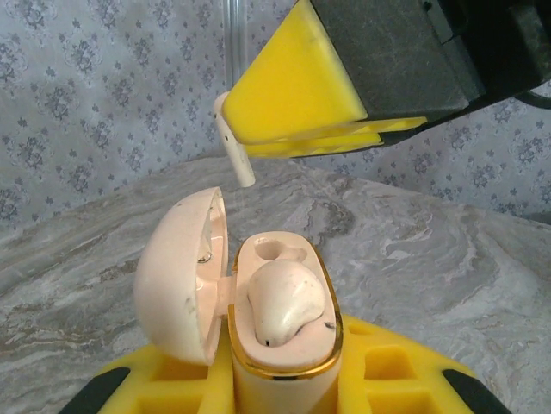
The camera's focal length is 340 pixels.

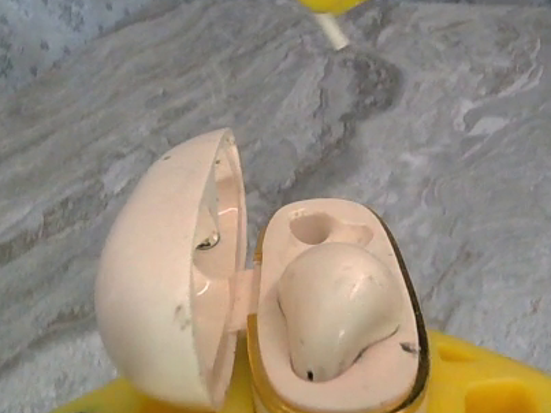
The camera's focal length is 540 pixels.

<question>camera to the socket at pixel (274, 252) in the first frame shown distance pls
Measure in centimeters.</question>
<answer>9.6 centimeters</answer>
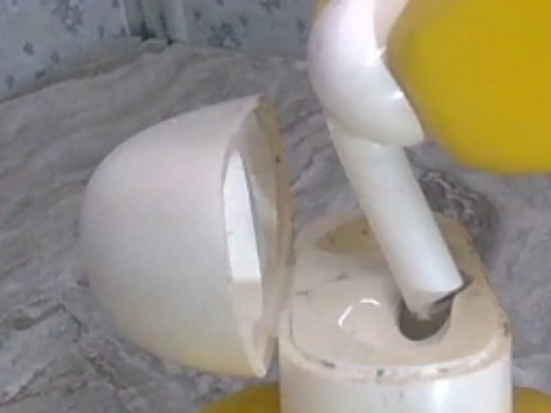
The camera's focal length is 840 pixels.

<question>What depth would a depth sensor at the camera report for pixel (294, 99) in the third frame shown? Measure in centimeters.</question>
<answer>62.4 centimeters</answer>
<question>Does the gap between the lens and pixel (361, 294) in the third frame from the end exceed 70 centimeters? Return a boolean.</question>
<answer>False</answer>
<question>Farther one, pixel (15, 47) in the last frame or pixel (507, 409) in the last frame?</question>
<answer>Pixel (15, 47) in the last frame</answer>
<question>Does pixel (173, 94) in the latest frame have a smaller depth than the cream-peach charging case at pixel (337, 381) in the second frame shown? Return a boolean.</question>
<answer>False</answer>
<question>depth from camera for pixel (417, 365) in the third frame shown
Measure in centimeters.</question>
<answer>6.4 centimeters</answer>
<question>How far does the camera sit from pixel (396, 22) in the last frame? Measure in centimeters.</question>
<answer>6.4 centimeters</answer>
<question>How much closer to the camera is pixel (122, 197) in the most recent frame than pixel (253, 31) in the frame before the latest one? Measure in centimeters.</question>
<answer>54.5 centimeters</answer>
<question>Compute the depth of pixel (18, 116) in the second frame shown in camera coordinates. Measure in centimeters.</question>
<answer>56.0 centimeters</answer>
